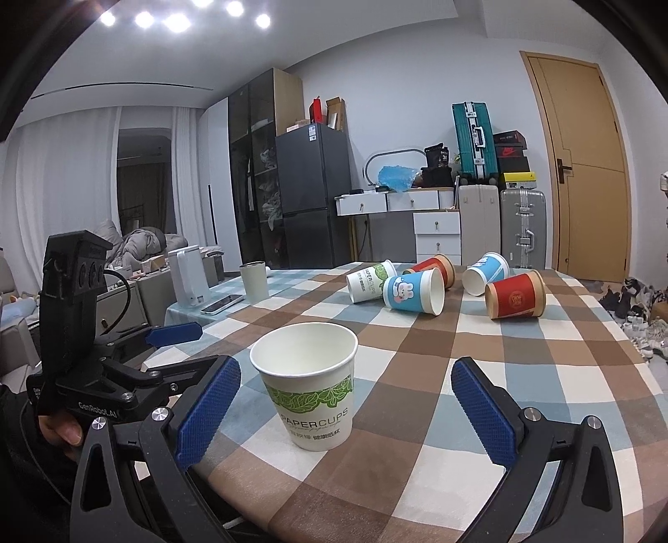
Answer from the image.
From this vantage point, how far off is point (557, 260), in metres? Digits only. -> 1.733
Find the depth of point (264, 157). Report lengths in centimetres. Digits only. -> 234.9
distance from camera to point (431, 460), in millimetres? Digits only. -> 146
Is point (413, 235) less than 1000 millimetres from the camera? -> no
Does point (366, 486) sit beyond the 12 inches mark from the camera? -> no
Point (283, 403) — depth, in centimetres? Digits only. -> 15.0
